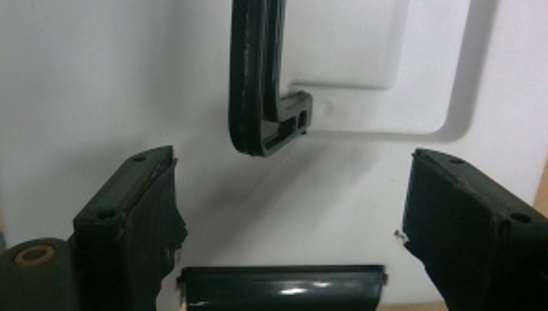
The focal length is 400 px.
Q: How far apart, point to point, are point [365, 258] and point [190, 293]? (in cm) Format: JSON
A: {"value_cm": 6.0}
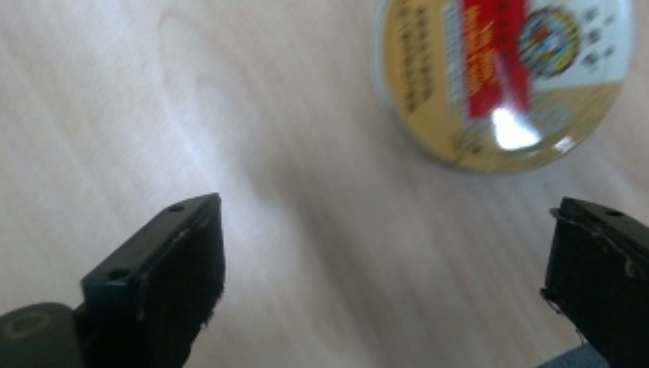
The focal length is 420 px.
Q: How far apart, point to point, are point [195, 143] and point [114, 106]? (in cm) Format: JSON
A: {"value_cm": 2.7}
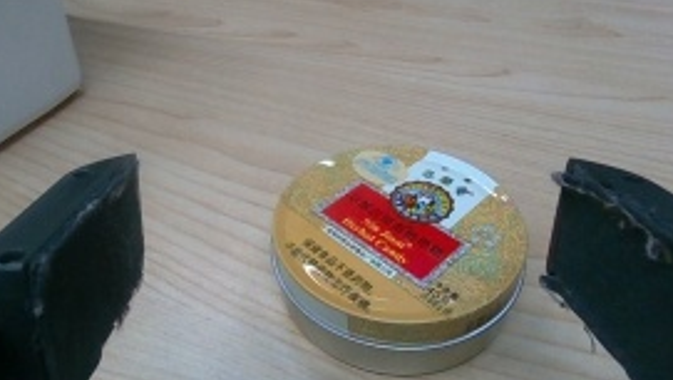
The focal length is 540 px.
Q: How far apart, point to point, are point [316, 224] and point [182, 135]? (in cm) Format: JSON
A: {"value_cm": 10.2}
